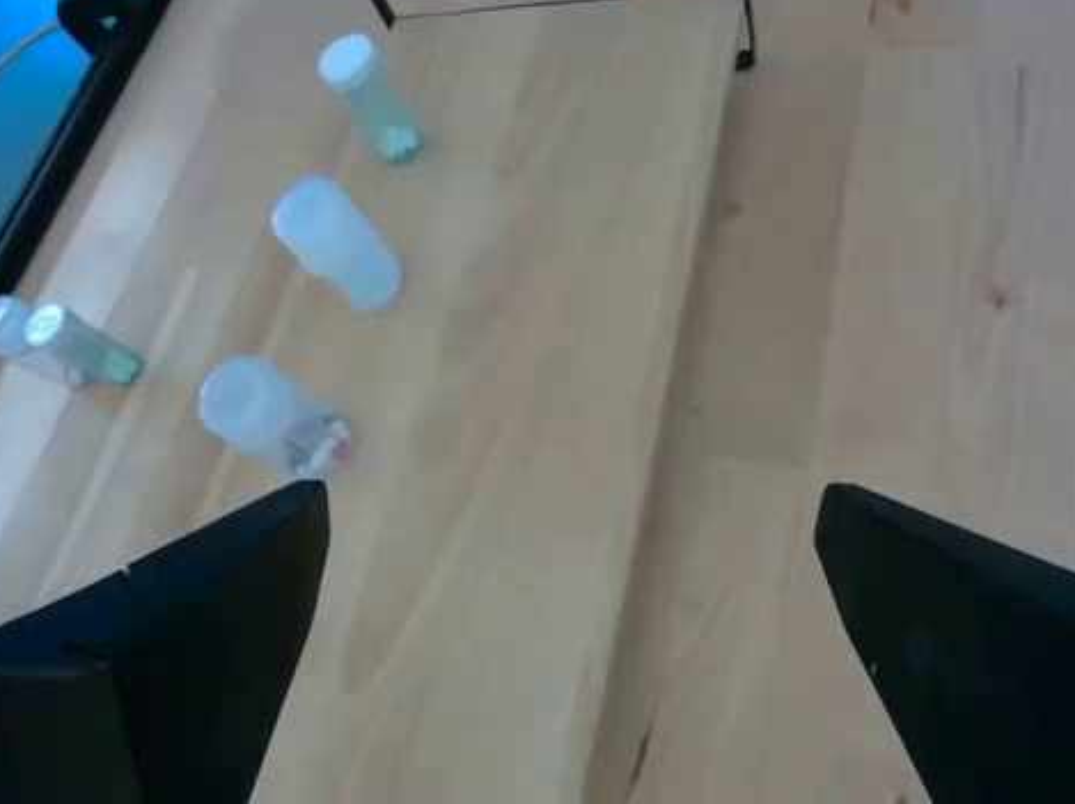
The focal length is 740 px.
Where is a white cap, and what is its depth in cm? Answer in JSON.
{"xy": [351, 56], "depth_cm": 33.1}
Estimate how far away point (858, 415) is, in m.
0.31
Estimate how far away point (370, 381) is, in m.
0.34
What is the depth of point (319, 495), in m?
0.11
